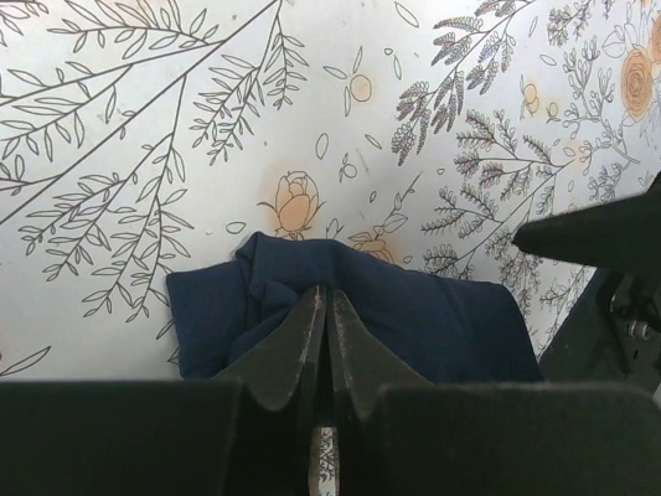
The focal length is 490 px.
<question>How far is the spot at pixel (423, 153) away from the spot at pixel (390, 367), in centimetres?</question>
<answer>The real-world distance between the spot at pixel (423, 153) and the spot at pixel (390, 367) is approximately 11.6 centimetres.</answer>
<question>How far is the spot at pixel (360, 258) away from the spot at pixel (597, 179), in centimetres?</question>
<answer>The real-world distance between the spot at pixel (360, 258) and the spot at pixel (597, 179) is approximately 18.1 centimetres.</answer>
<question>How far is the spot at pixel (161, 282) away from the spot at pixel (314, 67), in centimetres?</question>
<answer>The real-world distance between the spot at pixel (161, 282) and the spot at pixel (314, 67) is approximately 8.0 centimetres.</answer>
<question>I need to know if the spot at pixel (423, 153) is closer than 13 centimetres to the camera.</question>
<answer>no</answer>
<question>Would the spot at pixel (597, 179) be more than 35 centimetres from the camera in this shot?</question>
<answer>no</answer>
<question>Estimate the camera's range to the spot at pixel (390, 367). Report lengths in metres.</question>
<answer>The range from the camera to the spot at pixel (390, 367) is 0.086 metres.</answer>
